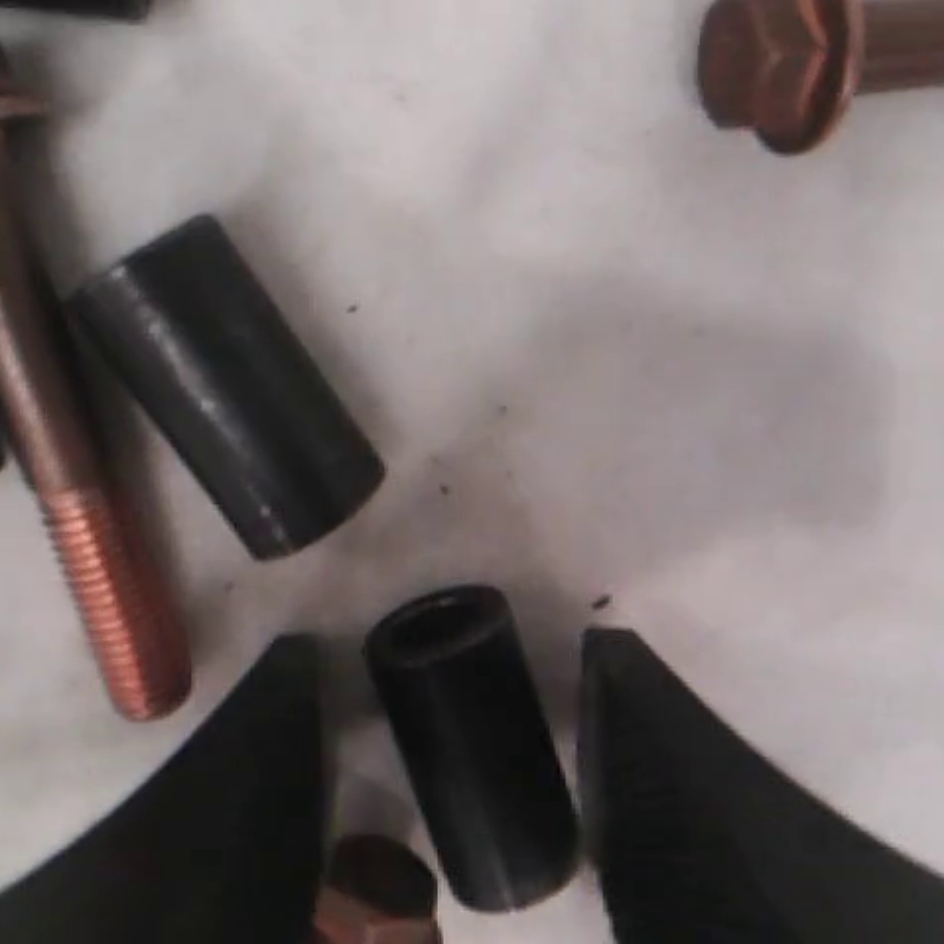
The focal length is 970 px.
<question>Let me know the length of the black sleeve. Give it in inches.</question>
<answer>1.5</answer>
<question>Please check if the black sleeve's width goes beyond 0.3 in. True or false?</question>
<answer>True.</answer>
